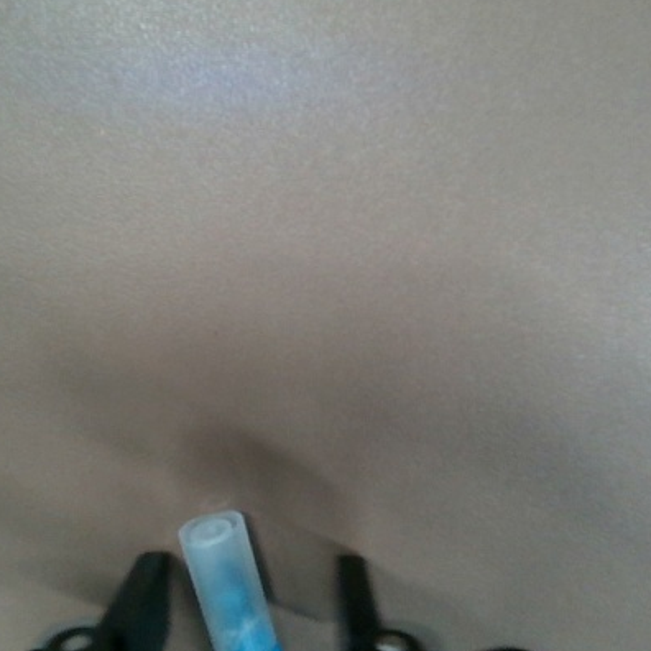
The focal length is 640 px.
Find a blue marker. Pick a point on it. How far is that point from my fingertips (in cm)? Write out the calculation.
Where the fingertips would meet: pixel (256, 594), depth ~ 16.4 cm
Blue marker: pixel (245, 638), depth ~ 15.1 cm
Forward = object depth - fingertip depth = 15.1 - 16.4 = -1.3 cm
Right of the fingertips ~ -0.2 cm
Down from the fingertips ~ 0.6 cm
Total distance = sqrt(forward**2 + right**2 + down**2) = sqrt((-1.3)**2 + (-0.2)**2 + 0.6**2) = 1.4 cm
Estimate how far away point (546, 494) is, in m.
0.151
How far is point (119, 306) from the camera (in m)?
0.140
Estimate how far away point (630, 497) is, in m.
0.151
